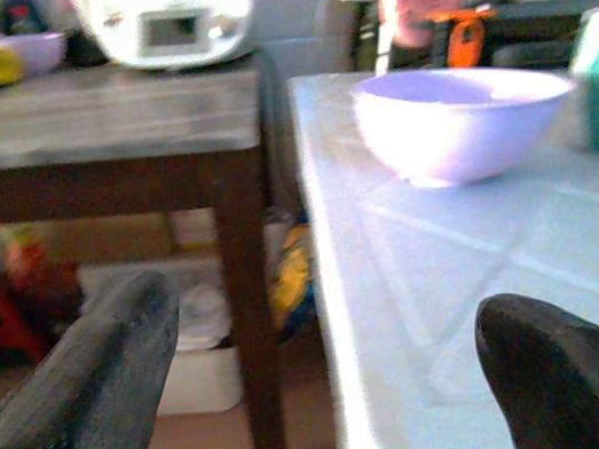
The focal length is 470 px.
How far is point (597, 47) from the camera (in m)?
0.34
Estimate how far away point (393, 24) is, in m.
0.70
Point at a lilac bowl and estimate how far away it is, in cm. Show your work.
Pixel: (444, 126)
Edges: (360, 127), (546, 127)
Size in the image = 546 − 360 = 186 px
Physical size ≈ 11.9 cm
Distance from the camera = focal length × physical size / size in the image = 470 × 11.9 / 186 = 30.1 cm
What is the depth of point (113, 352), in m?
0.07
